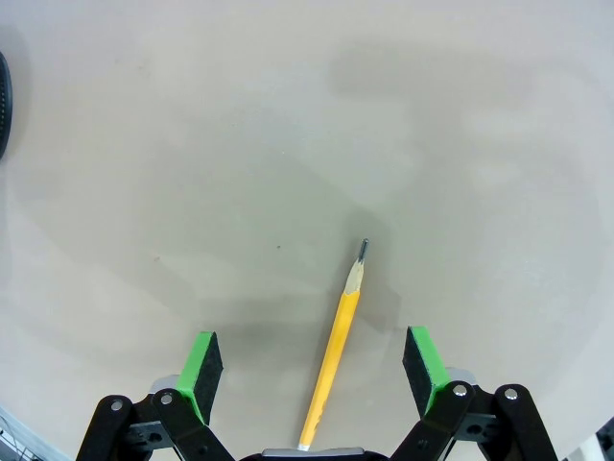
(1) Looking at this photo, is the spot at pixel (162, 239) or the spot at pixel (505, 124) farther from where the picture was taken?
Solution: The spot at pixel (162, 239)
(2) Estimate the distance from the camera to the spot at pixel (413, 329). Answer in mm.
Solution: 141 mm
(3) Find the distance between the spot at pixel (300, 267) and the camera. Answer in mm.
Solution: 152 mm
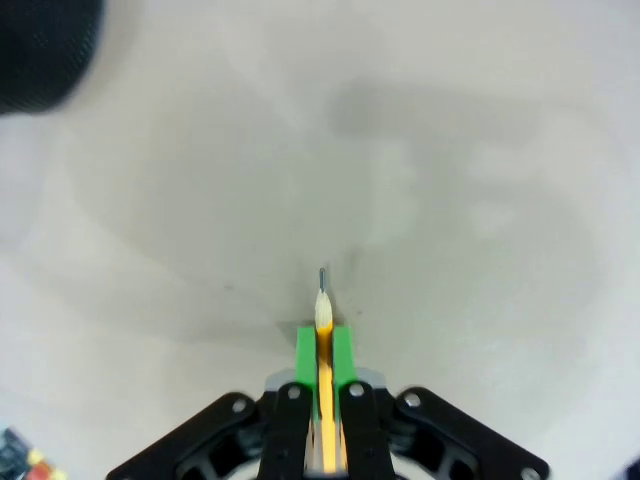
(4) Estimate the distance from the camera to the spot at pixel (82, 198). Answer in mm.
Solution: 148 mm
(5) Find the distance between the spot at pixel (256, 311) and the camera. Answer in mm.
Solution: 164 mm
